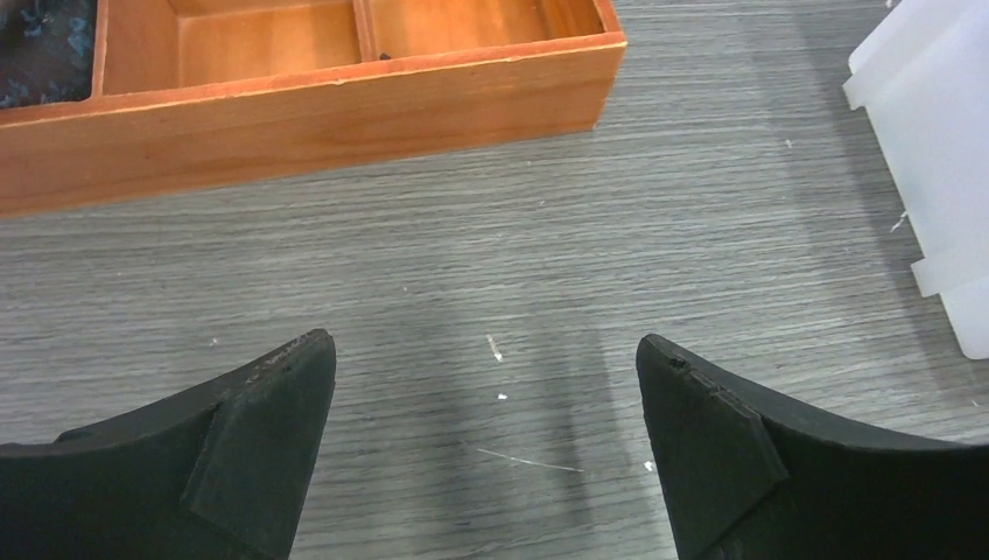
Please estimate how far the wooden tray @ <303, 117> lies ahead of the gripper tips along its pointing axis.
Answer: About 2.9 inches
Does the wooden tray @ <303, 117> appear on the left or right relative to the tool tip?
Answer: Left
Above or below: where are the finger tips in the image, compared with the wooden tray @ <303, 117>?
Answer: Below
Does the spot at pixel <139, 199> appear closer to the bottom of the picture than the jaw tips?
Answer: No
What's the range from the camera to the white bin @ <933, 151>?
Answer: About 7.5 inches
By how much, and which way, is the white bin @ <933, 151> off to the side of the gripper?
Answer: Right 6.7 inches
